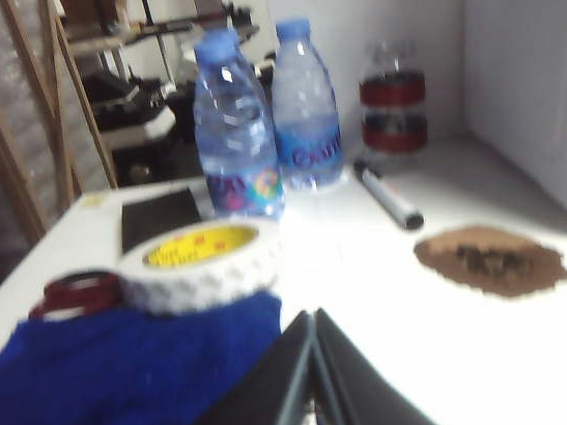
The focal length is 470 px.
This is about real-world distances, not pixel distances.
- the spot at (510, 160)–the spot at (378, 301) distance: 0.232 meters
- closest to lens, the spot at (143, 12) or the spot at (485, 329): the spot at (485, 329)
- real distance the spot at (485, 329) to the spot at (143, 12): 3.827 meters
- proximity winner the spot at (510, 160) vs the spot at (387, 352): the spot at (387, 352)
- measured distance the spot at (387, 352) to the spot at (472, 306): 0.065 meters
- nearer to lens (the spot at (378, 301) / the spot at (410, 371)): the spot at (410, 371)
